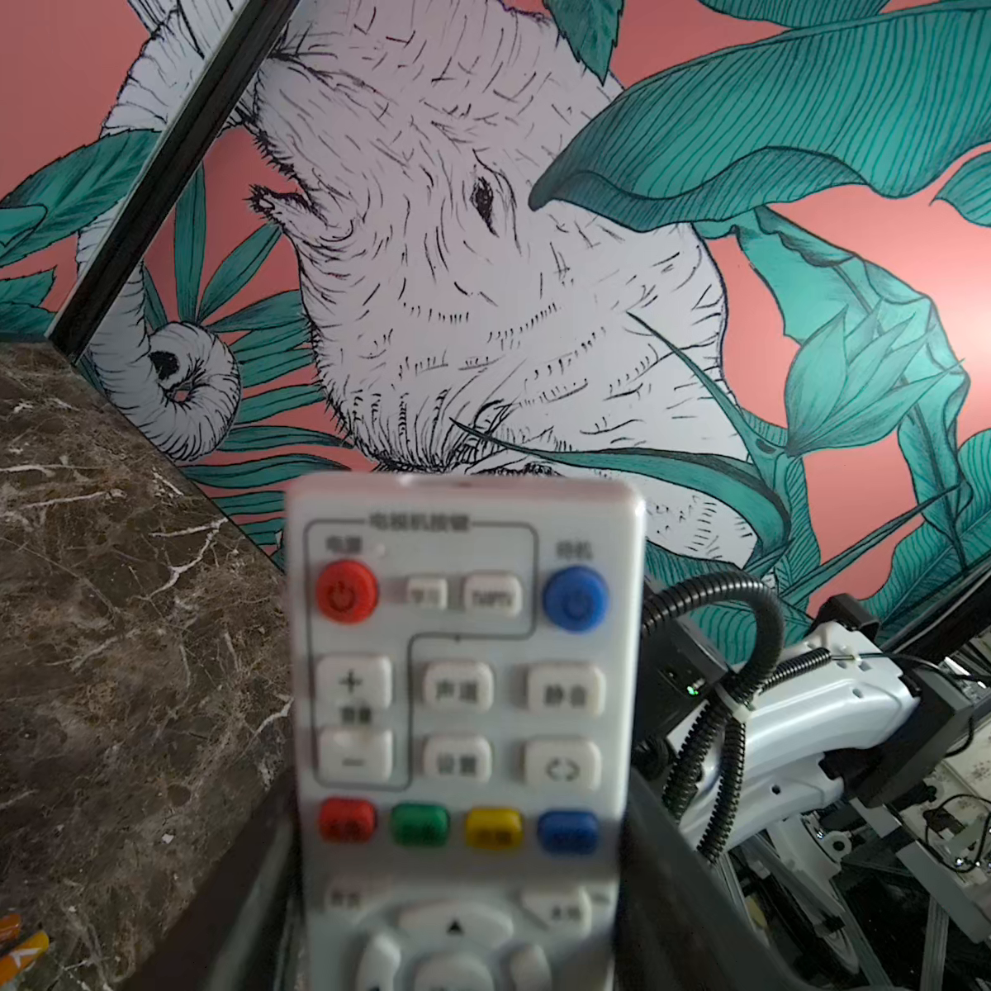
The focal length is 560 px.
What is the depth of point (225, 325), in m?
0.724
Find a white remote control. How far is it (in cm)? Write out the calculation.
Pixel: (464, 586)
Endpoints: (294, 732), (629, 732)
Apparent size = 629 - 294 = 335 px
Actual size ≈ 4.7 cm
Distance = focal length * actual size / apparent size = 560 * 4.7 / 335 = 7.9 cm
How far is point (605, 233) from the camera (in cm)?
62.7
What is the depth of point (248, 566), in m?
0.656
